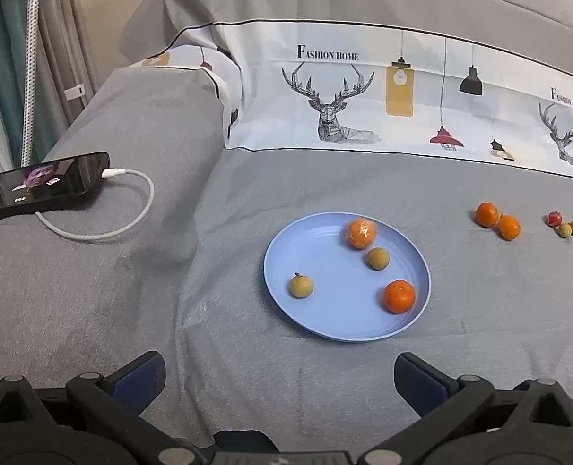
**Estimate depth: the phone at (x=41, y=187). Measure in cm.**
27.4cm

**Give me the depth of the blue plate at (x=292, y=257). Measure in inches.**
17.1in

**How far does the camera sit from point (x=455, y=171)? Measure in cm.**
61.1cm

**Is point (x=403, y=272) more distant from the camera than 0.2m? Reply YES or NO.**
YES

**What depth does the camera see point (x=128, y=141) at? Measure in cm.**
36.0cm

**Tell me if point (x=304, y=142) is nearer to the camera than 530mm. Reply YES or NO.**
NO

